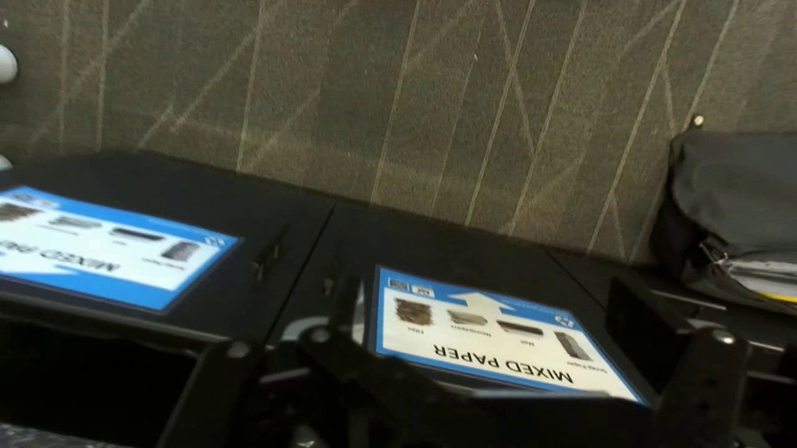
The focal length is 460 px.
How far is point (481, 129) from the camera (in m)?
1.02
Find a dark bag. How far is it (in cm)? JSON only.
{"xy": [740, 192], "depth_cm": 98.6}
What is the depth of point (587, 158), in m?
1.05
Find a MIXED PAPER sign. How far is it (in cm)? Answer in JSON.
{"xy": [491, 336], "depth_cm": 52.0}
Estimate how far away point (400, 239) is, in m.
0.81
